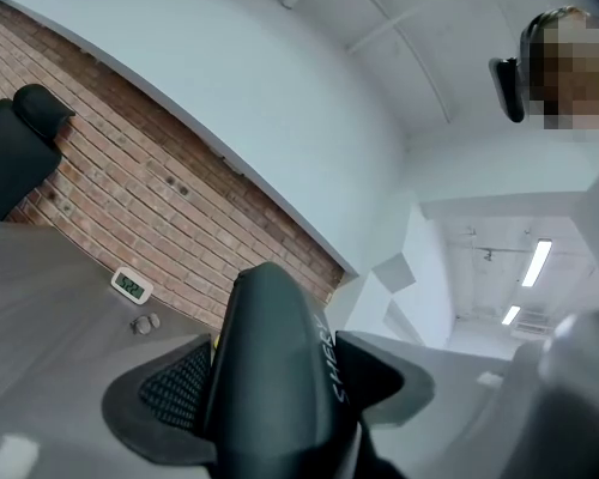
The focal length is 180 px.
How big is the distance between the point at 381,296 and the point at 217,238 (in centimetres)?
113.4

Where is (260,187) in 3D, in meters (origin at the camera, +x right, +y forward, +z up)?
(-0.175, 0.799, 0.241)

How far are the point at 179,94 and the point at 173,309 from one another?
34.43 inches

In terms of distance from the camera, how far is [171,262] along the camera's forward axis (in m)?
0.623

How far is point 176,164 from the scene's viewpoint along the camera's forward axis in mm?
630

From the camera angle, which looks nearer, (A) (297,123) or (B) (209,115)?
(B) (209,115)

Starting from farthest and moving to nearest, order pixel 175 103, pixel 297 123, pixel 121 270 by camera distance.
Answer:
pixel 297 123 > pixel 175 103 > pixel 121 270

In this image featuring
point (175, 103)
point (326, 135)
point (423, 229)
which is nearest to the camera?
point (175, 103)

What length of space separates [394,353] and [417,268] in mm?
1457

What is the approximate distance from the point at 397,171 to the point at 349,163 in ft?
2.441

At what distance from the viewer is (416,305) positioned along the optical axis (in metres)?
1.787

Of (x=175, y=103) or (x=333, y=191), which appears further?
(x=333, y=191)

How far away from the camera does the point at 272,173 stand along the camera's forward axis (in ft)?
2.500

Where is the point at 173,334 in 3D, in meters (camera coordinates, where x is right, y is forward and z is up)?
(-0.384, 0.434, -0.296)

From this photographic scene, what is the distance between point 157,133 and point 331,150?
887 mm

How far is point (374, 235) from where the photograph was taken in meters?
1.247

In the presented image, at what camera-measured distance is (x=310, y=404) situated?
57 millimetres

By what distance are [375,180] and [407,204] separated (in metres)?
0.290

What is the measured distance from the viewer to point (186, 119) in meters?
0.569

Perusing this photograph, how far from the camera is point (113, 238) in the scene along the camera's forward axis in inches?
18.86

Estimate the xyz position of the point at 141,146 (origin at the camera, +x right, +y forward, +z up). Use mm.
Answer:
(-633, 535, 397)

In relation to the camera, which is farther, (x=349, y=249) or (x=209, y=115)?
(x=349, y=249)

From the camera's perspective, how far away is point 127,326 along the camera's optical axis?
0.997 ft
